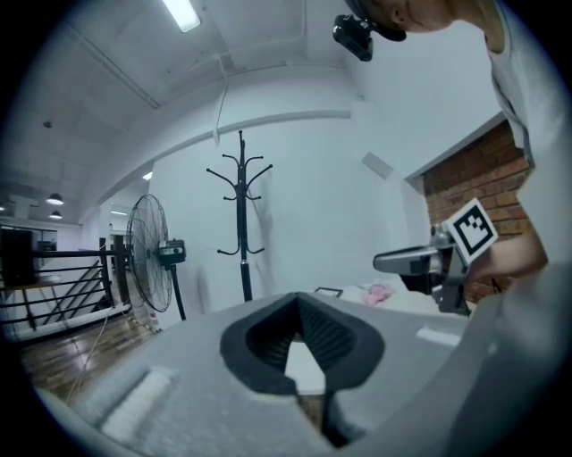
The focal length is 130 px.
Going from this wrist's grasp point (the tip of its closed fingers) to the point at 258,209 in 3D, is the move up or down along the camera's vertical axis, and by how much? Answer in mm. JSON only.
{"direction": "up", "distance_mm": 178}

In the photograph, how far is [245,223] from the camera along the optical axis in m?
0.731

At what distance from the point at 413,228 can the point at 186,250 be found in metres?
1.709

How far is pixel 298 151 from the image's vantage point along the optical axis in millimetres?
970

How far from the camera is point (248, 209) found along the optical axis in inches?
37.73

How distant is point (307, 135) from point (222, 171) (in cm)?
76.5

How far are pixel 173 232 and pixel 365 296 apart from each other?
4.961ft

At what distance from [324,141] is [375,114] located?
48.9cm

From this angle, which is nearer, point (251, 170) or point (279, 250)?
point (279, 250)

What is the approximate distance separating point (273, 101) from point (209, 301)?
1.851 meters

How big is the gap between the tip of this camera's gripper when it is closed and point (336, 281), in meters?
0.863

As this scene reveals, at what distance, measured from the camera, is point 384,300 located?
494 mm

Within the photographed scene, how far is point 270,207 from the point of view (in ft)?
3.098

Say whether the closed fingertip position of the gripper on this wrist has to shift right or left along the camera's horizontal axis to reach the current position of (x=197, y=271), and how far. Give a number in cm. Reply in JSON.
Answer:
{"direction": "left", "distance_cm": 77.2}

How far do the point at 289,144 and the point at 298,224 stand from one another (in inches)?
25.80

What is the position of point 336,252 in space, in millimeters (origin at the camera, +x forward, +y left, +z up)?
(870, -312, -173)

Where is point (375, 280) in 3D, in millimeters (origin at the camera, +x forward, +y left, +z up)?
(558, -411, -260)

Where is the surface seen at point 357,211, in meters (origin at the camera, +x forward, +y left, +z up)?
(0.883, -0.475, 0.108)

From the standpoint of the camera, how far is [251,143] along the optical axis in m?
1.019

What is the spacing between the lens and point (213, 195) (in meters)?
1.000

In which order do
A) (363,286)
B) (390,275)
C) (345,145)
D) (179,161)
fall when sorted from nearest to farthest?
1. (363,286)
2. (390,275)
3. (345,145)
4. (179,161)

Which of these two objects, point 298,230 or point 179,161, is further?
point 179,161

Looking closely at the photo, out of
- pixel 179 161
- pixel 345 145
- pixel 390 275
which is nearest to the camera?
pixel 390 275

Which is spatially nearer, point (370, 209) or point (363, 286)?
point (363, 286)

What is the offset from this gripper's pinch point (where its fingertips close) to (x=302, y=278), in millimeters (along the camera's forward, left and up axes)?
(765, -77, -295)

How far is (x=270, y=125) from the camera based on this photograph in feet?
3.354

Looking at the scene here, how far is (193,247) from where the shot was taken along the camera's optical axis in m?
0.977
